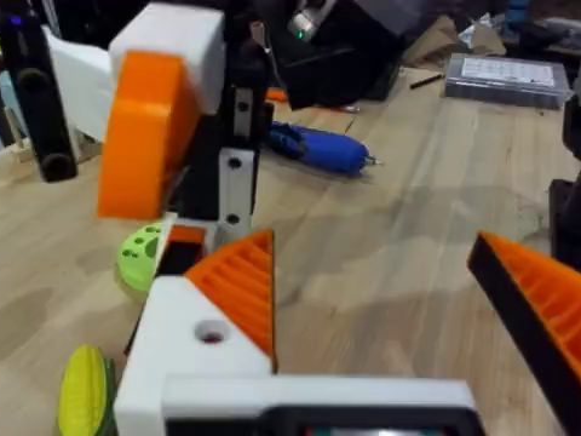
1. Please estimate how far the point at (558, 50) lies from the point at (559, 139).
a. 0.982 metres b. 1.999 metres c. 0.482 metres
a. 0.982 metres
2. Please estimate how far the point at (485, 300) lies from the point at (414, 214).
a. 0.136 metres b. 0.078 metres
a. 0.136 metres
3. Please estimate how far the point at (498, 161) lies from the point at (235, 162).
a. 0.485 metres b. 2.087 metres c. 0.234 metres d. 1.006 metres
a. 0.485 metres
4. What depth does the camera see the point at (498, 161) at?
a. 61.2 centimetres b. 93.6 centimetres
a. 61.2 centimetres
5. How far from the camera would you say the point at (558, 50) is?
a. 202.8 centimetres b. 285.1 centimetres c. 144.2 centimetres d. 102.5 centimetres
c. 144.2 centimetres
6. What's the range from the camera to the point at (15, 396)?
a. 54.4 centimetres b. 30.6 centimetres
b. 30.6 centimetres
